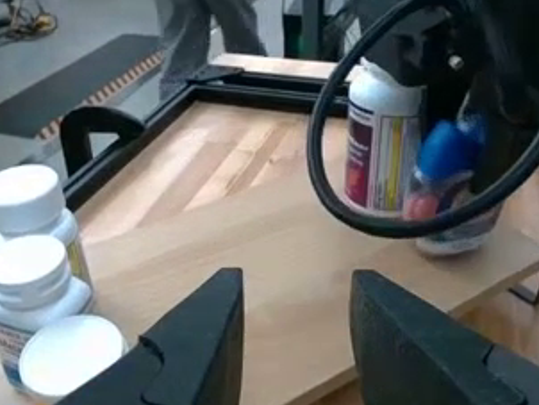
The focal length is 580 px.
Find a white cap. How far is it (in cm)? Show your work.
Location: (77, 345)
Edges: (23, 384), (111, 323)
Size in pixels = √((111 − 23)² + (384 − 323)²) = 107 px
True size ≈ 4.6 cm
Distance from the camera = focal length × true size ÷ size in pixels = 580 × 4.6 ÷ 107 = 24.9 cm
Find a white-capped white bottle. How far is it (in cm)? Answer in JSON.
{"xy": [38, 293], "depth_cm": 27.7}
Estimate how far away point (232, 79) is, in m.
0.78
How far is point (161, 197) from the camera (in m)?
0.57
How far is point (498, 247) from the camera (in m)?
0.42
